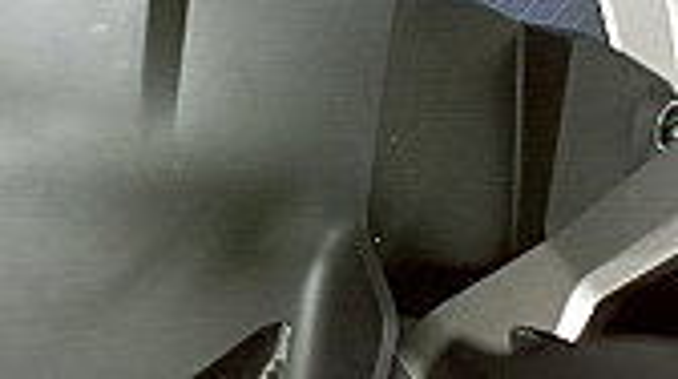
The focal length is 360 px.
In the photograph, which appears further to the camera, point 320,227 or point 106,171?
point 320,227

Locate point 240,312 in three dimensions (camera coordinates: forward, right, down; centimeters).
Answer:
(20.3, -5.3, 6.3)

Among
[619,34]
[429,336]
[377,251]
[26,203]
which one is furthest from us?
[619,34]

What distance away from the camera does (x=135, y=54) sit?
16.5 cm

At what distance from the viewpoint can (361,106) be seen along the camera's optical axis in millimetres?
223

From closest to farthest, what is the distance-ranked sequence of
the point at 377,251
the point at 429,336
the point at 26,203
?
the point at 26,203
the point at 429,336
the point at 377,251

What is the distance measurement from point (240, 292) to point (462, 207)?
19.8 centimetres

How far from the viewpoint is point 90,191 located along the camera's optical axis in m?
0.17

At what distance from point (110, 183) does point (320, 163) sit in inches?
4.24

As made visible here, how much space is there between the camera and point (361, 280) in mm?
209

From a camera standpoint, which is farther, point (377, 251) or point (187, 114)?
point (377, 251)

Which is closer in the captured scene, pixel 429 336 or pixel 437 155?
pixel 429 336

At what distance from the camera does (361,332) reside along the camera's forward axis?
0.20 meters

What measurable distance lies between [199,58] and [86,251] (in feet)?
0.35

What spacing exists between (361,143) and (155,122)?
0.12 meters

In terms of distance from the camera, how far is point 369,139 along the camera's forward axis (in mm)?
227

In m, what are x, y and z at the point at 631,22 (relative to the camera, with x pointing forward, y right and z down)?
(0.723, 0.598, -0.358)

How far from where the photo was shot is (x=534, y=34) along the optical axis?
33.6 cm

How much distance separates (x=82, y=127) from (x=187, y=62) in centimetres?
5.6

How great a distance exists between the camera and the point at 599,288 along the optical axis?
0.477ft

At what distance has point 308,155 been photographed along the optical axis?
21.1 cm

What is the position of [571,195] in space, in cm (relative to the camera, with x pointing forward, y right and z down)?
(32.8, 21.6, -0.4)

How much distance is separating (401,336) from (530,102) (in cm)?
25.3
